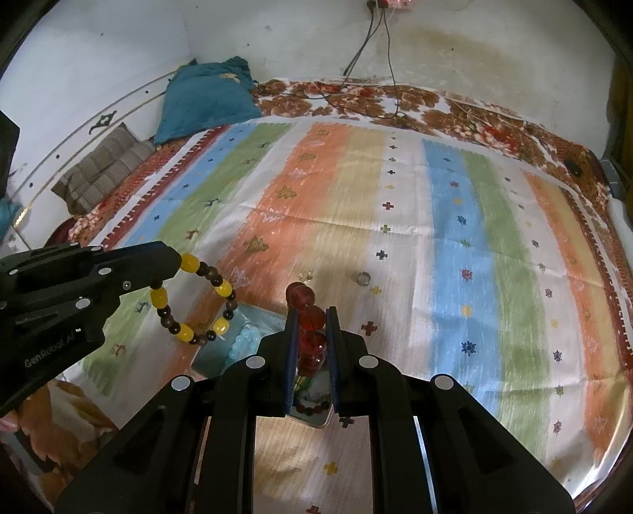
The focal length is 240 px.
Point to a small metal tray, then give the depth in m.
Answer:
[210, 358], 0.230 m

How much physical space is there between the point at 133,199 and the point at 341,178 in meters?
0.539

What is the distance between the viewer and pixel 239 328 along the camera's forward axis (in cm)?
27.4

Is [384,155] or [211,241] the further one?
[384,155]

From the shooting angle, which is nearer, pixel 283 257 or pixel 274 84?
pixel 283 257

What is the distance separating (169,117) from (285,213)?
2.248 ft

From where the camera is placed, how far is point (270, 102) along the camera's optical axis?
0.776 metres

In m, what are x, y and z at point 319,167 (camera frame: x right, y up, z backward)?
(0.008, 0.198, -0.502)

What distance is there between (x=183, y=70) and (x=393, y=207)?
3.742 feet

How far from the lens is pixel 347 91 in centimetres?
77.6

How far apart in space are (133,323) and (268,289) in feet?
0.747

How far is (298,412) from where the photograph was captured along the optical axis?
0.225 meters

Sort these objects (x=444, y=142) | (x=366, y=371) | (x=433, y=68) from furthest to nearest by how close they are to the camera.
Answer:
(x=433, y=68), (x=444, y=142), (x=366, y=371)

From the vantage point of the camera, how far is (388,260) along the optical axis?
0.344 metres

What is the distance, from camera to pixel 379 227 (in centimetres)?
38.6

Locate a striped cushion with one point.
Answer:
(107,166)

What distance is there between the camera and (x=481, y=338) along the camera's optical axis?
0.843ft

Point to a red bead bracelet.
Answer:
[311,336]

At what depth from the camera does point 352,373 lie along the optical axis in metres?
0.077

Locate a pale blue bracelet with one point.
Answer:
[241, 344]

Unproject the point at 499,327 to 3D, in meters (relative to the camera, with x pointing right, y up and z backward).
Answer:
(0.260, -0.097, -0.262)
